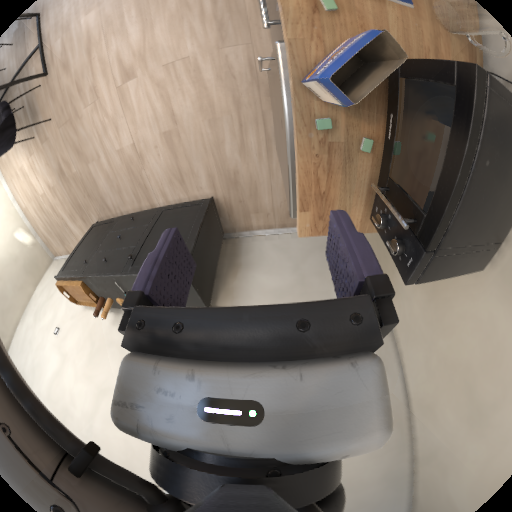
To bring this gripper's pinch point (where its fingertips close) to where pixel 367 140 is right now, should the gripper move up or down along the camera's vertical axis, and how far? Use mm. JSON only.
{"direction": "up", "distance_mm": 267}

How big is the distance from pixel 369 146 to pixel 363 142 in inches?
0.70

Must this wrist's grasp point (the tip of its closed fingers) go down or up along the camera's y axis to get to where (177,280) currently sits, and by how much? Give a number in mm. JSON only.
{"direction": "down", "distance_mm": 25}

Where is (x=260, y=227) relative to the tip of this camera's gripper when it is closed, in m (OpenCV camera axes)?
(0.040, -0.238, 1.629)

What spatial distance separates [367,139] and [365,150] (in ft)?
0.097

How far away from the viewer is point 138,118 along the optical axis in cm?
103.4

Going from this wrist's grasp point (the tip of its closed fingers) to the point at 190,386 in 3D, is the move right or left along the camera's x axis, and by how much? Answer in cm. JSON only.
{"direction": "left", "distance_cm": 1.9}

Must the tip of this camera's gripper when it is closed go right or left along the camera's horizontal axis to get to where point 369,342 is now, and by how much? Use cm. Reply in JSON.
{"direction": "right", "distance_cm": 3.6}

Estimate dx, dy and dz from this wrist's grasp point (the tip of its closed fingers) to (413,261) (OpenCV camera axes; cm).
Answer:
(33.3, 2.2, 20.8)

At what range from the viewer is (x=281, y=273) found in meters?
1.432

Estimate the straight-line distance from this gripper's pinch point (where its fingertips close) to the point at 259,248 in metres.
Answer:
1.507

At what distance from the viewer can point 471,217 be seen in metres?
0.221

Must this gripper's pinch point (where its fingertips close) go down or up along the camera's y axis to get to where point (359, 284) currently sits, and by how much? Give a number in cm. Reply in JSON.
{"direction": "down", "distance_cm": 2.2}

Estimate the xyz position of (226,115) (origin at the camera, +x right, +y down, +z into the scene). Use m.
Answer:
(-0.190, -0.904, 1.081)

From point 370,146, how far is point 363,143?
2.0cm

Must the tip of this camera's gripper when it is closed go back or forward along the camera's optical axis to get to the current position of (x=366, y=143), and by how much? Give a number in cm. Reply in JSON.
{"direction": "forward", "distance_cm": 25.6}

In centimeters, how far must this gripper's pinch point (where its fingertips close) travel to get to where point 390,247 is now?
39.8

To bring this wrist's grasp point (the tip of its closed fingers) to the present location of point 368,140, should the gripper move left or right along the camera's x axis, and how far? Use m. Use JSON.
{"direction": "right", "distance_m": 0.271}

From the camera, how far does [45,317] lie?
4.432 ft

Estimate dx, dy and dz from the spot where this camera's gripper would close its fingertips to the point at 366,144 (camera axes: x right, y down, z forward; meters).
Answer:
(0.268, -0.259, 0.258)
